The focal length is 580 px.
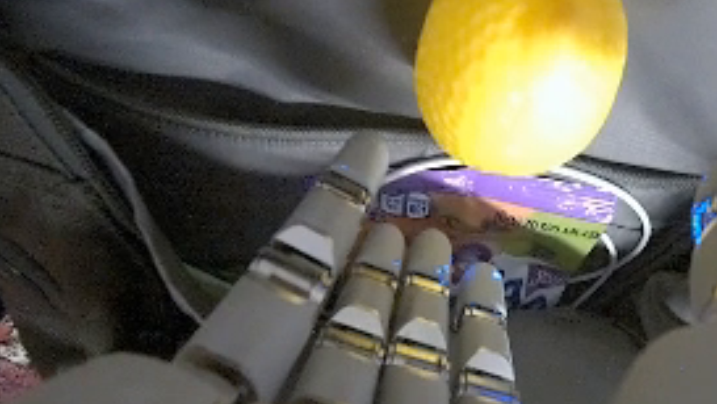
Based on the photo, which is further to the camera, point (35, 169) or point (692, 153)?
point (692, 153)

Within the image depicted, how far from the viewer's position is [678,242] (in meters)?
0.263

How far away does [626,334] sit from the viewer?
0.936ft

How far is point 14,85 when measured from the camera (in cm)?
16.1

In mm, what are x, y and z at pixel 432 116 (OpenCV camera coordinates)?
(22, -22, 173)

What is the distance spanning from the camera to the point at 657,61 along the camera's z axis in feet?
0.622

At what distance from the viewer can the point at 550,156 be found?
0.163 m

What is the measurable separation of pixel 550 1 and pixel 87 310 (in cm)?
19.9

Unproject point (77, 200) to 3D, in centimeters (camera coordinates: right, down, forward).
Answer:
(-7.9, 0.2, 19.1)

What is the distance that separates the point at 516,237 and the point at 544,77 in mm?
142

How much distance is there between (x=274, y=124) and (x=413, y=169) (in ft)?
0.187

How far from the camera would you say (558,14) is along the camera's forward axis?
0.144m

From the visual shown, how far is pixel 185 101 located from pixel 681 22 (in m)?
0.173

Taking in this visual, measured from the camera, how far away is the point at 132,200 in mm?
198

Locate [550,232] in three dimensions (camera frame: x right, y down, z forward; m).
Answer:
(0.093, 0.013, 0.271)

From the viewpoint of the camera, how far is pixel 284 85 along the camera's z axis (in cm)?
23.3

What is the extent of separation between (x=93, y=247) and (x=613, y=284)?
241 millimetres

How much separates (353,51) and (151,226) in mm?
87

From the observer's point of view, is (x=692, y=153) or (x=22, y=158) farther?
(x=692, y=153)

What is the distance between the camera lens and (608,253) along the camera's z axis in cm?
27.8
